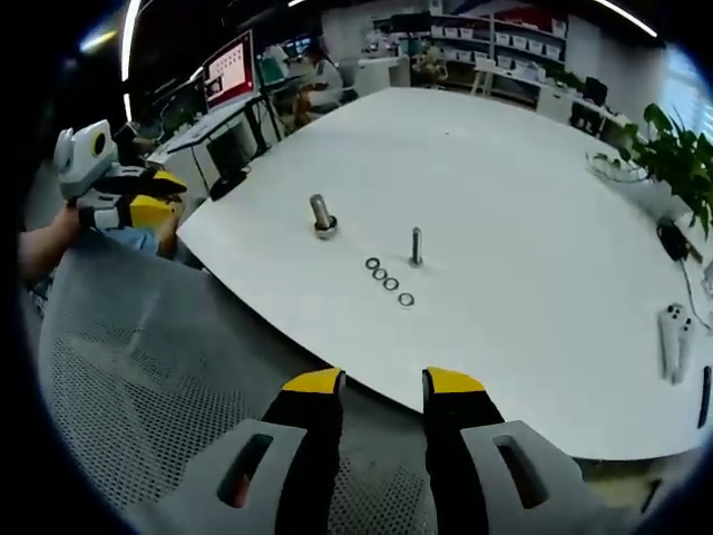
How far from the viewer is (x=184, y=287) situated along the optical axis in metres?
0.28

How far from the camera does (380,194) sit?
1.293ft

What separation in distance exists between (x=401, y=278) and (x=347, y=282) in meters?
0.07

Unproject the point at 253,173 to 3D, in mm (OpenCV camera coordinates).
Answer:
(-322, -247, 535)

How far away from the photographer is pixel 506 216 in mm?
332

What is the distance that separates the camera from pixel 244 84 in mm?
489

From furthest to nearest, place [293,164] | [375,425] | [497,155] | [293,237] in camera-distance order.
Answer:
[293,164] > [497,155] > [293,237] > [375,425]

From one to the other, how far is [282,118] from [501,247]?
2978 millimetres

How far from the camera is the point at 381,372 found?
22.5 centimetres

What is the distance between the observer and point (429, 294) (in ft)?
0.89

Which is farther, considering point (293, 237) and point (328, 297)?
point (293, 237)

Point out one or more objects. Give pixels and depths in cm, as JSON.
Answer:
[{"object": "big white table", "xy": [535, 224], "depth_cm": 31.6}]

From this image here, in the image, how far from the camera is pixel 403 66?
9.067 ft

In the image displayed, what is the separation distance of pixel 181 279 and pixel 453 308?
1.326 ft

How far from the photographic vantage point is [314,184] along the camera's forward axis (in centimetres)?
44.3

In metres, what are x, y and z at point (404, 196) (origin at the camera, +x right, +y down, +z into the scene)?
(0.052, -0.116, 0.383)

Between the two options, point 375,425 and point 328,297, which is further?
point 328,297

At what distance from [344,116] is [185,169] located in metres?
1.74
